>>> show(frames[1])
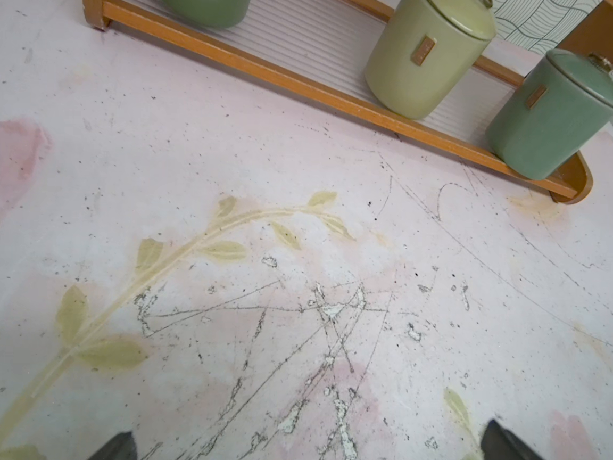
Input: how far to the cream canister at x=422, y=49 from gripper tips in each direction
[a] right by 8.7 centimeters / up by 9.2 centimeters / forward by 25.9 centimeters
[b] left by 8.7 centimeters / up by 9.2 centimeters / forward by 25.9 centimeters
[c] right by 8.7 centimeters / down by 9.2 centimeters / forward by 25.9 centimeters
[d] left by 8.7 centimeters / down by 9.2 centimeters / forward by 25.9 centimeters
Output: [a] right by 8.7 centimeters / up by 9.2 centimeters / forward by 25.9 centimeters
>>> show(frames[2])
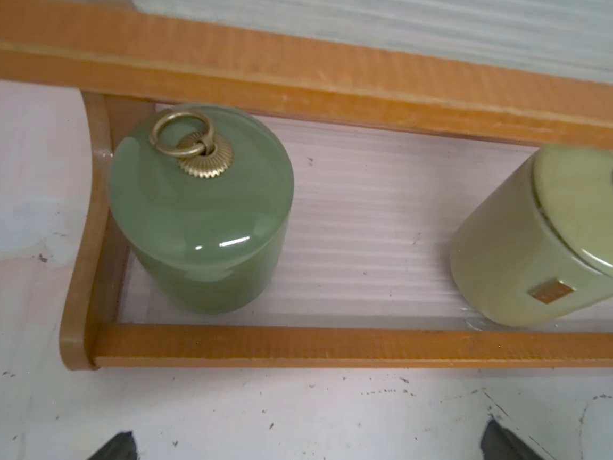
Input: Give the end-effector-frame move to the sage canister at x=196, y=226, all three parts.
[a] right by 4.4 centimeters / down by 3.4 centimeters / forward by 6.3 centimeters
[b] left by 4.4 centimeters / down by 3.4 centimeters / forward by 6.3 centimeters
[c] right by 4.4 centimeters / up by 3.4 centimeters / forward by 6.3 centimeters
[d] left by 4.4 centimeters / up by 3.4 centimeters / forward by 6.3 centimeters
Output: [d] left by 4.4 centimeters / up by 3.4 centimeters / forward by 6.3 centimeters
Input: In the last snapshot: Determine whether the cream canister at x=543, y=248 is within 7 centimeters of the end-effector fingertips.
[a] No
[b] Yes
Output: [a] No
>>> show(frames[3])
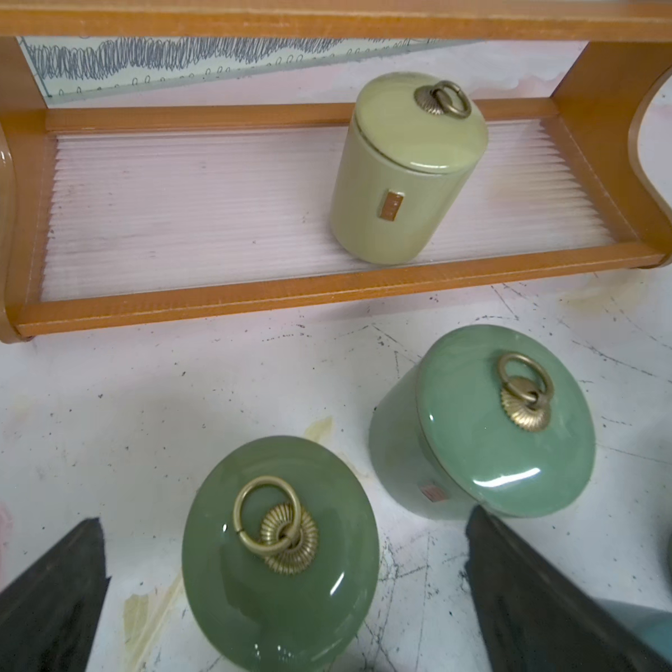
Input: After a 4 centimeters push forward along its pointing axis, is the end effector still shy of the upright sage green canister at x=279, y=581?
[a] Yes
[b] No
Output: [b] No
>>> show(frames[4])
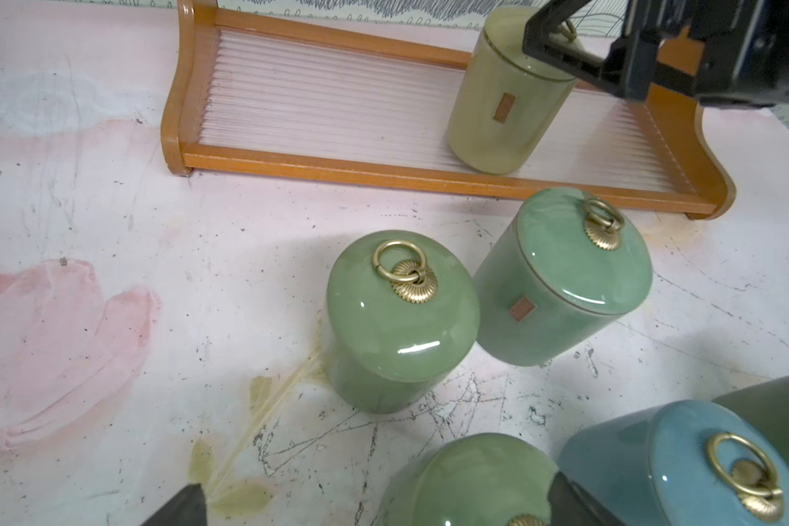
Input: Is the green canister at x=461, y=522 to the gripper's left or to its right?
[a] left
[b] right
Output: [b] right
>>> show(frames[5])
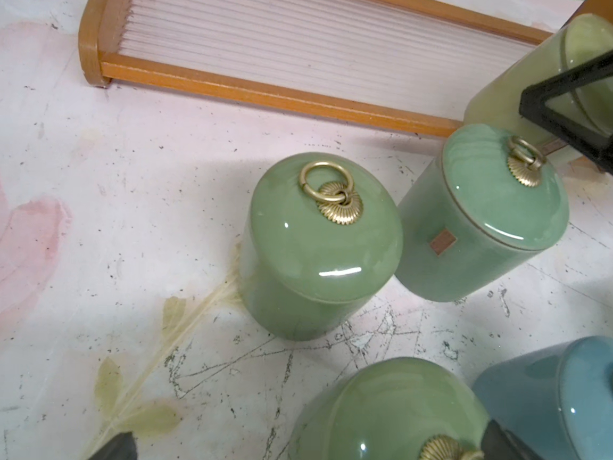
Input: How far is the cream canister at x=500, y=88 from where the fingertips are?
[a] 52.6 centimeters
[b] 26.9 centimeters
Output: [b] 26.9 centimeters
